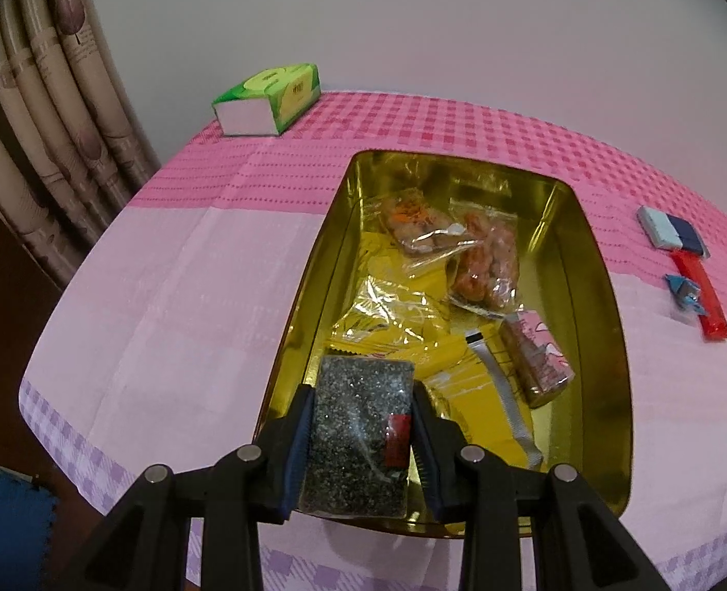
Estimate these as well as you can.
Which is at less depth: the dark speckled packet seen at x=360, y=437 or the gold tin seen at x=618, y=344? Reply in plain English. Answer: The dark speckled packet is in front.
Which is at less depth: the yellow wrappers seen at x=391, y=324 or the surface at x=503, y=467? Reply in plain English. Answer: The surface at x=503, y=467 is in front.
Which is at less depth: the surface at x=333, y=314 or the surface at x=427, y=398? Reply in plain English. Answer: The surface at x=427, y=398 is in front.
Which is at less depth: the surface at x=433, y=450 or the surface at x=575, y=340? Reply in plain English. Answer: The surface at x=433, y=450 is in front.
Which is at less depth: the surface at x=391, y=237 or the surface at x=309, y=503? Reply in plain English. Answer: The surface at x=309, y=503 is in front.
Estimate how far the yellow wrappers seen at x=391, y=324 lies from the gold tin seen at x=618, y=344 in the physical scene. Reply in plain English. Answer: Somewhere around 5.2 inches.
